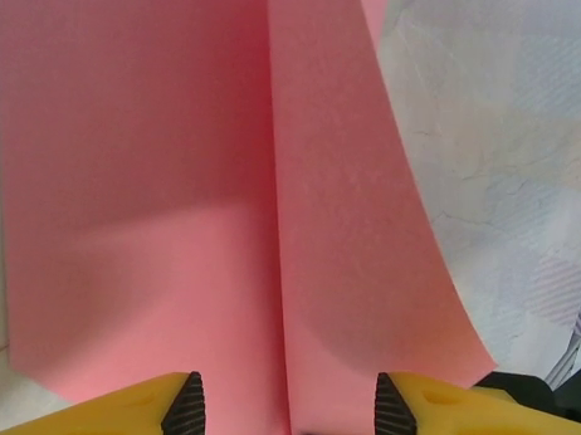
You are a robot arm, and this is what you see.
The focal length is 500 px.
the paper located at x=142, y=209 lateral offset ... 3 cm to the left
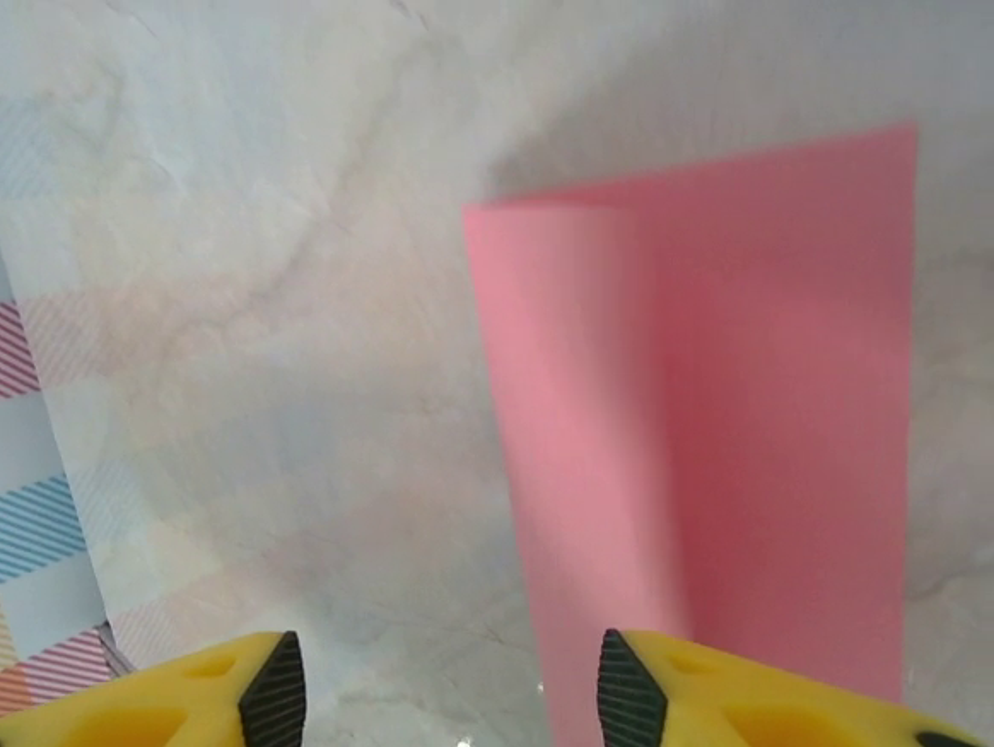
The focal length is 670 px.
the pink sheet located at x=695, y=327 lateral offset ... 5 cm to the right
